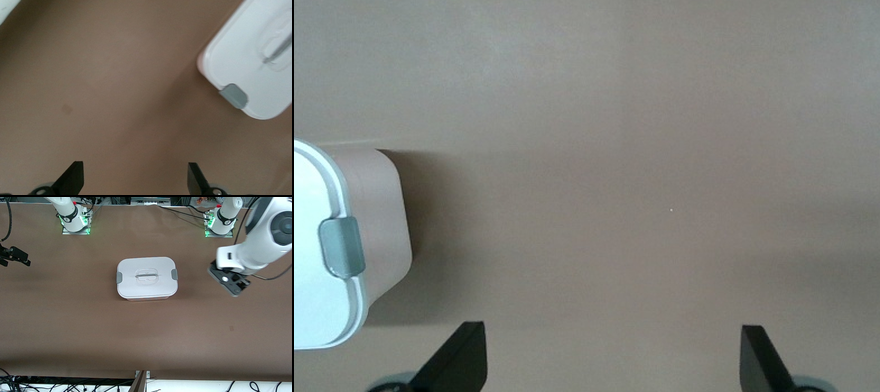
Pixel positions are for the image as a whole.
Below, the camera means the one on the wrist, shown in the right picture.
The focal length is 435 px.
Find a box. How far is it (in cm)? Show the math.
Pixel: (331, 256)
Opposite edges: (348, 149), (348, 338)
Span in pixels = 338 − 149 = 189 px
True span ≈ 21.7 cm
Distance = focal length × true span / span in pixels = 435 × 21.7 / 189 = 49.9 cm
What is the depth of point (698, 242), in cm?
58.8
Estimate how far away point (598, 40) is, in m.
0.555
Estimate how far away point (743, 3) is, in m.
0.537
